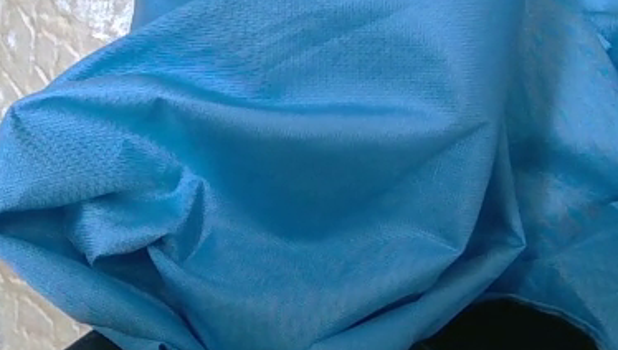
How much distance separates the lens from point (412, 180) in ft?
0.273

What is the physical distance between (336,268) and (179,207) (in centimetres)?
2.1

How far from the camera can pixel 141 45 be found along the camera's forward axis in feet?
0.288

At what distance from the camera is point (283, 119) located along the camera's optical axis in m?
0.081

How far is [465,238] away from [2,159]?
0.189 feet

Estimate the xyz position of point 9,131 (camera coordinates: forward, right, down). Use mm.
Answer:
(88, -38, -6)

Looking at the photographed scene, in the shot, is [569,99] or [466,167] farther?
[569,99]

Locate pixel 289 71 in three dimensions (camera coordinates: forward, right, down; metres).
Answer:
(0.082, -0.002, -0.012)

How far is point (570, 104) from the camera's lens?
11.6 cm

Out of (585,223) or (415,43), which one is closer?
(415,43)

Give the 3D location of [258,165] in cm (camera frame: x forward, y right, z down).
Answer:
(8.5, -0.6, -0.1)

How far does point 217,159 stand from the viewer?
0.087 m

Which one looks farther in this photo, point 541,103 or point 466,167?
point 541,103

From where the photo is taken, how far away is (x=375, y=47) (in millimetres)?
78

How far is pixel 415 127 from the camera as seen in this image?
79 mm

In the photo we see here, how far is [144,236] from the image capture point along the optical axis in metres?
0.089

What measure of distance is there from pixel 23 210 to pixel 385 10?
0.050 meters

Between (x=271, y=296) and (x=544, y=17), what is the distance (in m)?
0.064

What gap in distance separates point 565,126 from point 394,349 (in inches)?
1.98

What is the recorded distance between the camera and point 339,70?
0.080 metres
